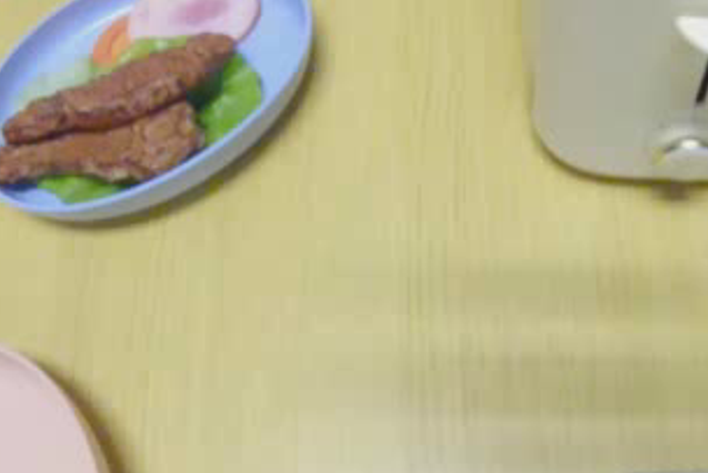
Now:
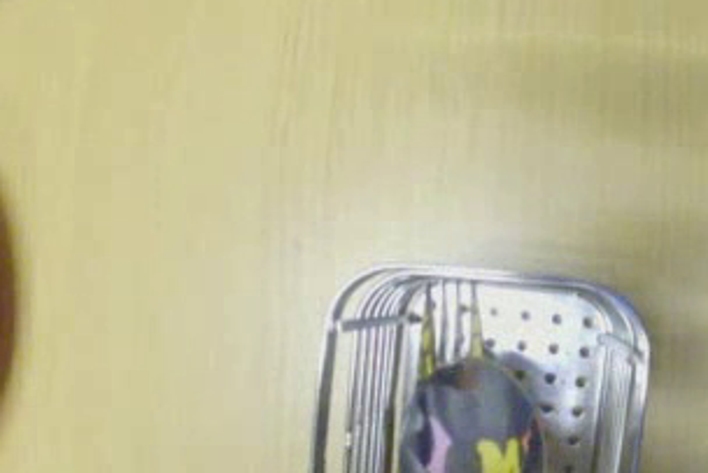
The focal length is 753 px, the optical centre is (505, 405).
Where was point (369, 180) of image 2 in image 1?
[504, 431]
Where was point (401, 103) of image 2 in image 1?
[524, 360]
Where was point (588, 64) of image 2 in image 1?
[674, 317]
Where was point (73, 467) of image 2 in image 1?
out of view
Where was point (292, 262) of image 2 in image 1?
out of view
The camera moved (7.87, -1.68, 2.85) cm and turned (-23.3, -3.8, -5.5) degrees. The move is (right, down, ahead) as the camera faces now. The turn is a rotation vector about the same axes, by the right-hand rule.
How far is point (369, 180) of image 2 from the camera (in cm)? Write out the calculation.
Match in image 1: (504, 431)
Lens distortion: too large to triangulate
Estimated depth ≈ 27.5 cm
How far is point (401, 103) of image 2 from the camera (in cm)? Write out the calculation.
Match in image 1: (524, 360)
Lens distortion: too large to triangulate
Estimated depth ≈ 27.0 cm
